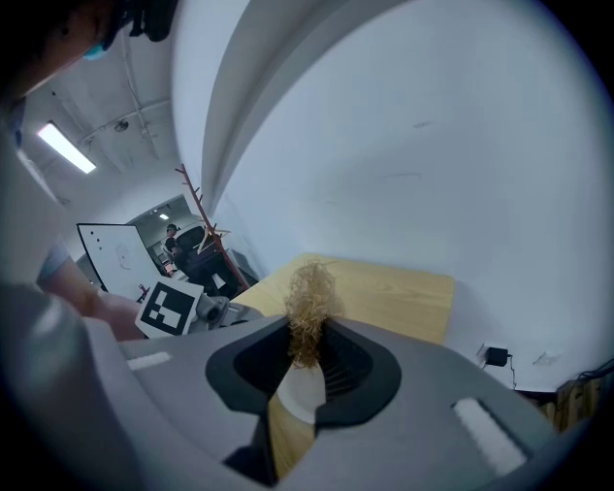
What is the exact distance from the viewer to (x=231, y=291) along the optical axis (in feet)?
4.749

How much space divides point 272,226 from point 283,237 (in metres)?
0.106

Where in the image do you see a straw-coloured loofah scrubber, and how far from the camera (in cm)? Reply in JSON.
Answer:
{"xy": [310, 303], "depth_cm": 9.4}

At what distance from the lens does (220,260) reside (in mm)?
1410

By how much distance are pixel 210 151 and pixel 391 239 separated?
3.349 feet

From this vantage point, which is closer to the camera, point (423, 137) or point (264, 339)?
point (264, 339)

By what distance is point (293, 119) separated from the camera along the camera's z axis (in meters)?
0.354

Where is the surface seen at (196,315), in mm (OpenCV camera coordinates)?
(-132, 85, 142)

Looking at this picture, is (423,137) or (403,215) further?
(403,215)

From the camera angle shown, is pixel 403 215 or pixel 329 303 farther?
pixel 403 215

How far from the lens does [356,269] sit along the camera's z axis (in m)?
0.446

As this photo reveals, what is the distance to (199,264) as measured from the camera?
121.7 cm

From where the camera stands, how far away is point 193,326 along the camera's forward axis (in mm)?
141

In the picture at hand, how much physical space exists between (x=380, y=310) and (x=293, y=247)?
565mm

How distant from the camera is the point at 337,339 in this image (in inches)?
3.05

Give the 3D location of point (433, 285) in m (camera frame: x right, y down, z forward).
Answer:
(0.289, 0.093, 0.269)

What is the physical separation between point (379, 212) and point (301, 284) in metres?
0.326

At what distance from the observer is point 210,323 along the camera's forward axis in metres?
0.154
